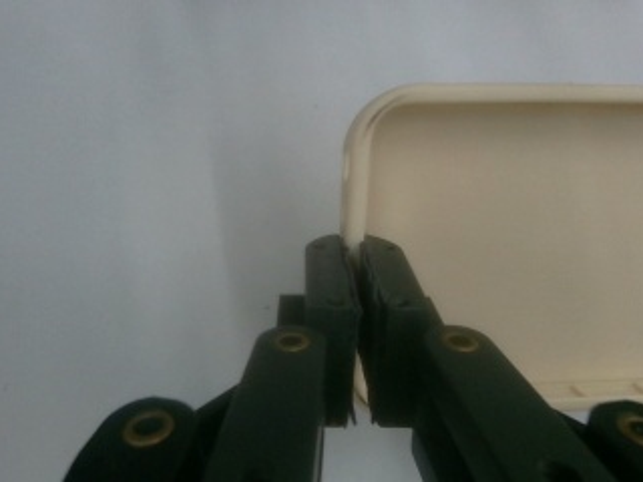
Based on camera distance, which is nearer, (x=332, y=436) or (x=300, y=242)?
(x=332, y=436)

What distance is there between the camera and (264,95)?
194 mm

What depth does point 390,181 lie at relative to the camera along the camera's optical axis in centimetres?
13.3

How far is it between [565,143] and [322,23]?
0.428 ft

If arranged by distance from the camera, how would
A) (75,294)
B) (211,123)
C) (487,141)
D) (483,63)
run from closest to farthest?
(487,141) < (75,294) < (211,123) < (483,63)

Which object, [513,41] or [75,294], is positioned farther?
[513,41]

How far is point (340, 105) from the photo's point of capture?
0.200m

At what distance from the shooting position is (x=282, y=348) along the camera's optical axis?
0.070m

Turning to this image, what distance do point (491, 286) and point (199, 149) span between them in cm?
12.4

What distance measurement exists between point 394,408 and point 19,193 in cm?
16.0

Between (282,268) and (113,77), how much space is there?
10.9 centimetres

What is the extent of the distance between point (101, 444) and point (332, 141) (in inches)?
6.33

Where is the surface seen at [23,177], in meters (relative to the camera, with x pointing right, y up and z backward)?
(-0.115, 0.024, -0.164)

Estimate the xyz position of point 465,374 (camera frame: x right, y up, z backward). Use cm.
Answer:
(2.1, -2.0, -6.4)

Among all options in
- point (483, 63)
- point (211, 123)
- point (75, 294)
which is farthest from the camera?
point (483, 63)

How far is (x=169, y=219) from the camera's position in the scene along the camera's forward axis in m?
0.170

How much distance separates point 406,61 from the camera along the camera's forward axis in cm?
21.4

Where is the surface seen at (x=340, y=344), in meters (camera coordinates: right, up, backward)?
(0.003, -0.019, -0.079)

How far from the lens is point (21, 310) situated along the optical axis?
15.1 cm

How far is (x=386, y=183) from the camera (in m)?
0.133

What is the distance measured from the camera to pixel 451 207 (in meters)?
0.138

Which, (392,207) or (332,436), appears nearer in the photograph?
(392,207)

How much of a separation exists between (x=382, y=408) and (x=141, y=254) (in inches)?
4.72
